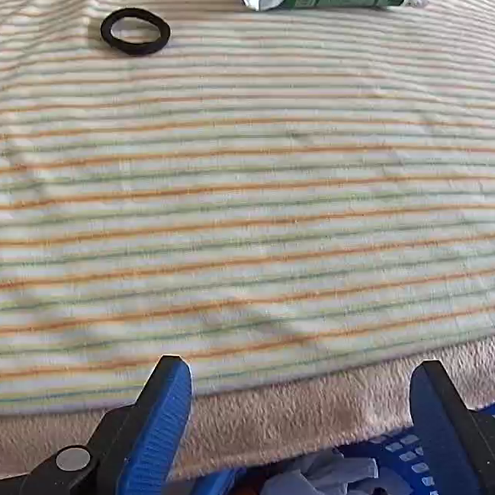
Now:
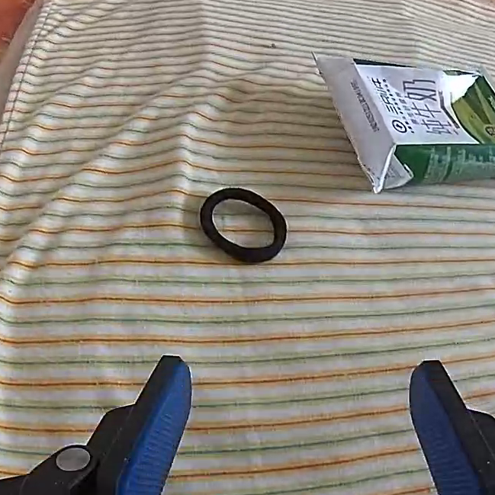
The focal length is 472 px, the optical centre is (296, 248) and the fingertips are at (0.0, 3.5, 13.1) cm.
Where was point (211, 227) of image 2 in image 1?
[109, 35]
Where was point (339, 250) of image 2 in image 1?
[215, 47]
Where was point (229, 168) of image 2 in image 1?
[129, 2]
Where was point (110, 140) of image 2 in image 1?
out of view
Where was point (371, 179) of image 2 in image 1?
[247, 1]
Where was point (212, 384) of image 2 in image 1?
[96, 130]
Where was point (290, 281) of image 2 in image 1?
[171, 65]
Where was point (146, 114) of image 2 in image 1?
out of view
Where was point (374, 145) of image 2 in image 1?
out of view
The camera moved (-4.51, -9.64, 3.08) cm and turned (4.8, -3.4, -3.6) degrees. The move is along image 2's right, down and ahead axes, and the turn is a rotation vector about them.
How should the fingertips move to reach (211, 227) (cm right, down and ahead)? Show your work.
Same point in image 1: (109, 35)
Lens distortion: too large to triangulate
Estimated depth ≈ 21.3 cm
Right of the camera = (x - centre x) × depth / focal length = (211 - 296) × 21.3 / 472 = -3.8 cm
Down from the camera = (y - centre y) × depth / focal length = (227 - 248) × 21.3 / 472 = -0.9 cm
Offset = (right, down, depth) - fingertips = (-3.8, -0.9, 21.3) - (0.0, 3.5, 13.1) = (-3.8, -4.4, 8.2) cm
If I closed now, would that point be between the fingertips? no
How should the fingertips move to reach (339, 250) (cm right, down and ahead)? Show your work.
Same point in image 1: (215, 47)
Lens distortion: too large to triangulate
Estimated depth ≈ 22.8 cm
Right of the camera = (x - centre x) × depth / focal length = (339 - 296) × 22.8 / 472 = 2.1 cm
Down from the camera = (y - centre y) × depth / focal length = (250 - 248) × 22.8 / 472 = 0.1 cm
Offset = (right, down, depth) - fingertips = (2.1, 0.1, 22.8) - (0.0, 3.5, 13.1) = (2.1, -3.4, 9.7) cm
If I closed now, would that point be between the fingertips? no
